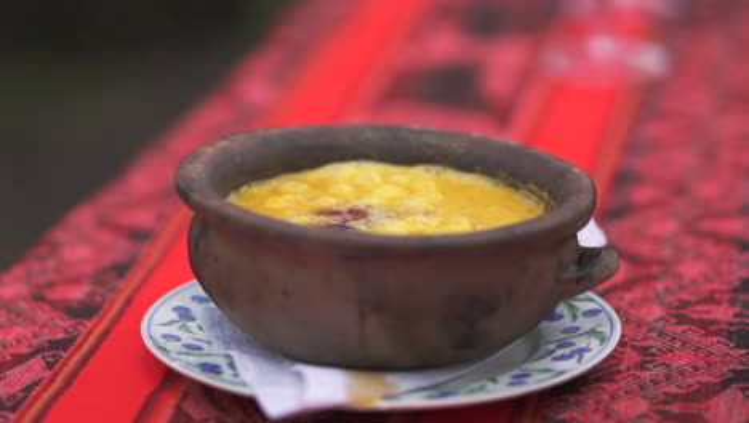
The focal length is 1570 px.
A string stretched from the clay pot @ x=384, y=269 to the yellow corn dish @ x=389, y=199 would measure 10.4 centimeters.
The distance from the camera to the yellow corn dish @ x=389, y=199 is 71.0 centimeters.
